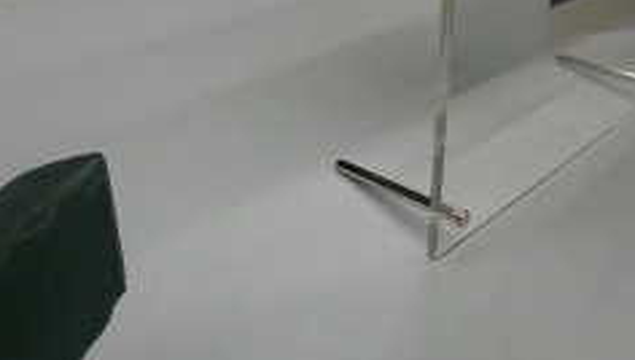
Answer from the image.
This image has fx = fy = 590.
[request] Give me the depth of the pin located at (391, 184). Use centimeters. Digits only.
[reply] 26.2
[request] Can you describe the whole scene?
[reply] A clear, flat panel stands upright on a plain whitish-grey surface, with shiny metal rods sticking through it near the bottom. A dark green object with an angular outline comes in from the lower left. The rest of the surface in view is mostly bare, with soft shadows.
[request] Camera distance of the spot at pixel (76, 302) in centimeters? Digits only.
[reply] 7.7
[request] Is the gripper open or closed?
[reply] I can't tell for sure, because only one dark green shape at the left edge might be part of it.
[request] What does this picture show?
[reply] It shows a clear upright panel with thin metal rods through it on a pale surface, with a dark green object at the left edge.
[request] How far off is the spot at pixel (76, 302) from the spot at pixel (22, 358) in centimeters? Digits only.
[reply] 1.1
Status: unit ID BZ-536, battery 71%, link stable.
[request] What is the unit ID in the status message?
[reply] BZ-536
